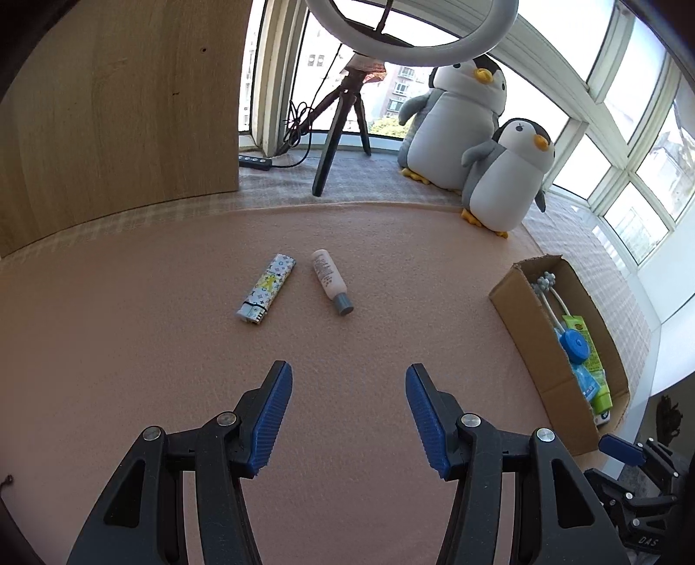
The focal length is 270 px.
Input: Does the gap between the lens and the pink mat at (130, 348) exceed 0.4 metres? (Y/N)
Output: N
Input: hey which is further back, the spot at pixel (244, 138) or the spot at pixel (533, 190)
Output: the spot at pixel (244, 138)
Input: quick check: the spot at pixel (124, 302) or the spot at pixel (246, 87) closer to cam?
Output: the spot at pixel (124, 302)
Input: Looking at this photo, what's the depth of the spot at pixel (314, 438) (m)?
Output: 0.189 metres
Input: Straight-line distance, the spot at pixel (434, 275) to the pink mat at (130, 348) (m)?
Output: 0.345 metres
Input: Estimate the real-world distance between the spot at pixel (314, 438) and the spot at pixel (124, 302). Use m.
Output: 0.232 metres
